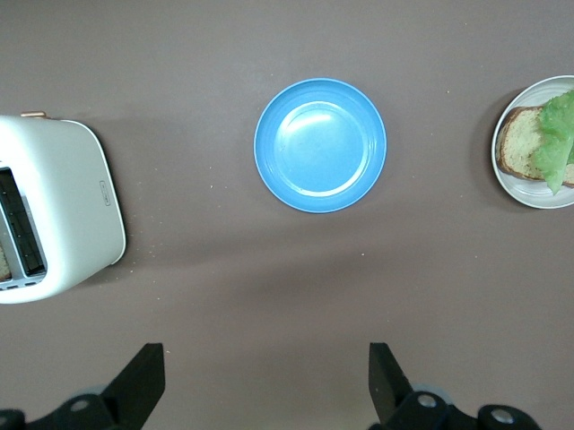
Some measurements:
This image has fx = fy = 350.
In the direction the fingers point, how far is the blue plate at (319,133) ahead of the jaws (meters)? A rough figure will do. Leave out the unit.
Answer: 0.38
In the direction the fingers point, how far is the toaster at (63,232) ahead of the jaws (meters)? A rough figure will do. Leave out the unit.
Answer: 0.25
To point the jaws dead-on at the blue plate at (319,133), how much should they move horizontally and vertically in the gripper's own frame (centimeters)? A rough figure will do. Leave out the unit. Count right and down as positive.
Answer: +6, -16
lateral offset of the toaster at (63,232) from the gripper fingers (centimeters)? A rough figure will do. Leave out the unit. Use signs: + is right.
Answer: -26
